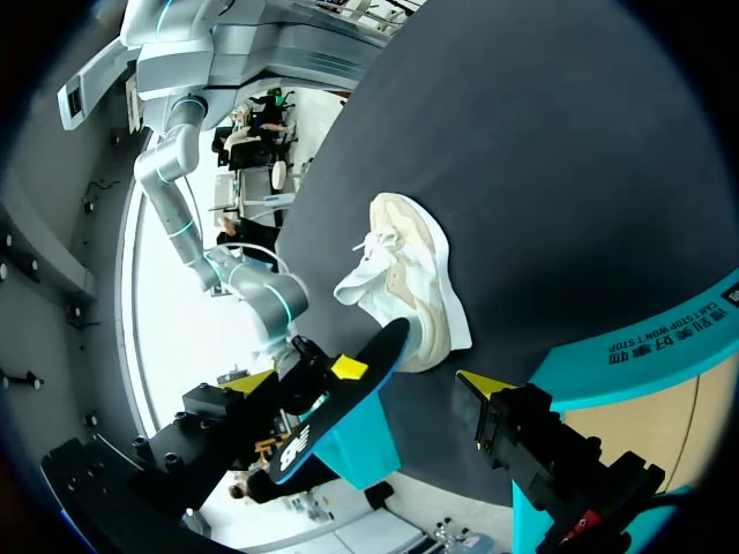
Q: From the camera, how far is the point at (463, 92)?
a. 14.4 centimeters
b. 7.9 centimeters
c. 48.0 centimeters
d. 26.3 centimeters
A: d
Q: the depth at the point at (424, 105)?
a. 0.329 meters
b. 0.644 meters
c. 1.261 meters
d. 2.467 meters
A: a
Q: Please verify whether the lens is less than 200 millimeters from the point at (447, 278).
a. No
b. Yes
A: a
